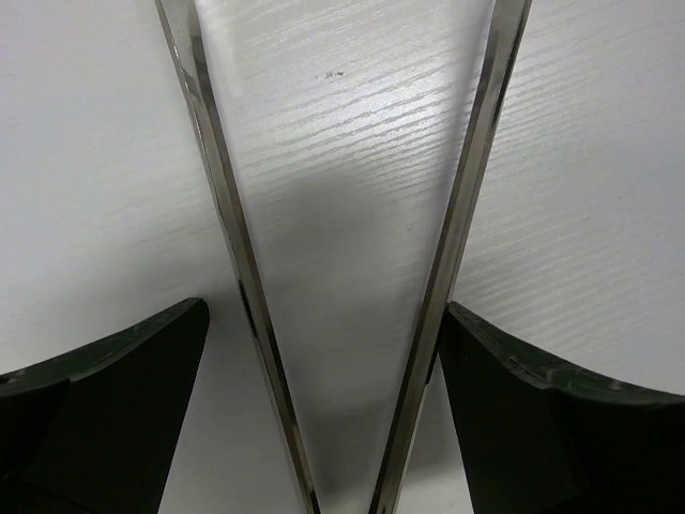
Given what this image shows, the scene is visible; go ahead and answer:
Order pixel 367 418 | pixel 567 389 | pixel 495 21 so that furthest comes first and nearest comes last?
pixel 367 418, pixel 495 21, pixel 567 389

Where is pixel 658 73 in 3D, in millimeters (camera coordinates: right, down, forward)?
(105, -61, 135)

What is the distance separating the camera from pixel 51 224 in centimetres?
14.7

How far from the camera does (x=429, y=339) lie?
152mm

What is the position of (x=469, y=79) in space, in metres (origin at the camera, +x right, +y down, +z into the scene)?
(0.044, -0.059, 0.136)

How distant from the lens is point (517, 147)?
0.458ft

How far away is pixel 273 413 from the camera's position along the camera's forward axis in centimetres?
15.9

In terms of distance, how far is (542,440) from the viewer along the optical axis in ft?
0.24

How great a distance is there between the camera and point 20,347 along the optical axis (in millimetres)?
155

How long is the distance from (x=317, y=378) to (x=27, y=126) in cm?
13.3

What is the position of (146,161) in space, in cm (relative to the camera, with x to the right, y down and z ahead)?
(-6.4, -3.4, 14.2)

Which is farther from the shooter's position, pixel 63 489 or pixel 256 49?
pixel 256 49

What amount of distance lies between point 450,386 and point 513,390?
4.9 cm

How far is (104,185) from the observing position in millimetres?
144

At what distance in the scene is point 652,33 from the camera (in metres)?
0.13

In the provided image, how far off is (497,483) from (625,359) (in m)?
0.09

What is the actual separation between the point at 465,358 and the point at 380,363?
0.04m

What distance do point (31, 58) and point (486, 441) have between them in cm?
17.9

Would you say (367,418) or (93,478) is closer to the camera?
(93,478)

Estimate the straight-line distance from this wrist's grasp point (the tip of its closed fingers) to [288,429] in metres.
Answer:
0.05

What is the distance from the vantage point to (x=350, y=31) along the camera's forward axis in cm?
13.4

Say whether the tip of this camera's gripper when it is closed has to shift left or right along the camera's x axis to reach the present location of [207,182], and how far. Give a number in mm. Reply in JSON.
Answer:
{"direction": "left", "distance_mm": 38}

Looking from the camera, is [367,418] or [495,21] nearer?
[495,21]

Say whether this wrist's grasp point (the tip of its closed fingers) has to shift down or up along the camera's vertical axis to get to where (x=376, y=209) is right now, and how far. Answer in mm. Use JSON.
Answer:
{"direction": "up", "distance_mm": 34}

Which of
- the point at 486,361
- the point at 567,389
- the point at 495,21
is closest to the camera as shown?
the point at 567,389

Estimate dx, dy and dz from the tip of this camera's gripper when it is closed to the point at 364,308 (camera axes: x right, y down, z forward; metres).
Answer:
(0.016, 0.000, 0.001)

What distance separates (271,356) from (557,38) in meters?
0.14
